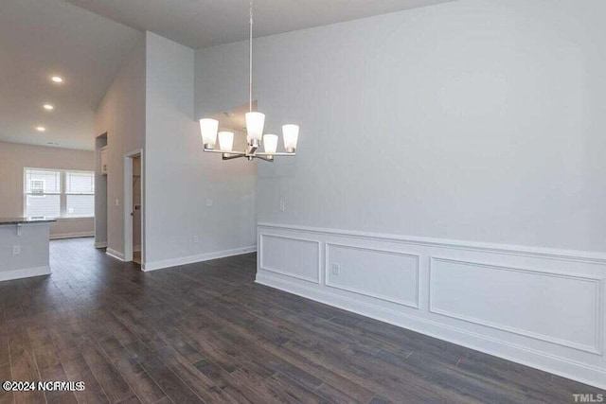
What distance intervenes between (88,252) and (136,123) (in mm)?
3477

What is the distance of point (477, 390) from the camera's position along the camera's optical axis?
1.91m

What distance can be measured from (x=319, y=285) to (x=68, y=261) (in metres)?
5.19

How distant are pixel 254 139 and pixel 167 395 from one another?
6.21ft

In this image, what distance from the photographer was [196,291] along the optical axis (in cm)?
377

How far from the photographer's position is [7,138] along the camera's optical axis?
786 centimetres

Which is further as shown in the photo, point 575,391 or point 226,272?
point 226,272

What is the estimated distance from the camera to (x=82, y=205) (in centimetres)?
910

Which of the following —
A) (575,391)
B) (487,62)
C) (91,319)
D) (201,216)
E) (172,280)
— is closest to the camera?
(575,391)

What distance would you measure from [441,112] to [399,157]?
54 cm

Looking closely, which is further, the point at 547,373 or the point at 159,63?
the point at 159,63

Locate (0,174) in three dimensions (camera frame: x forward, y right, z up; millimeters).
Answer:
(7926, -8443, 766)

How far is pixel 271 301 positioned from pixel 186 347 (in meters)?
1.22

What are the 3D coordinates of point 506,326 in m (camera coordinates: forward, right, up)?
(2.29, 1.64, -1.01)

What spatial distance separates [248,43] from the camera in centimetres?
432

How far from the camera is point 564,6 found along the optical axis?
205cm

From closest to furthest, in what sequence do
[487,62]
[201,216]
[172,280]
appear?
[487,62] → [172,280] → [201,216]

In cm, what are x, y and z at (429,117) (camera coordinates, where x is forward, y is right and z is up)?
(263, 117, 78)

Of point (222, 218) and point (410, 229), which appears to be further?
point (222, 218)

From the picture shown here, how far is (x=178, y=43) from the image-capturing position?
16.4ft

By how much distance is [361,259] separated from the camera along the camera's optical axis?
3.13m

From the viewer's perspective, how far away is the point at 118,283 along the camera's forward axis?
4.13m

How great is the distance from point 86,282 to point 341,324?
3821 mm
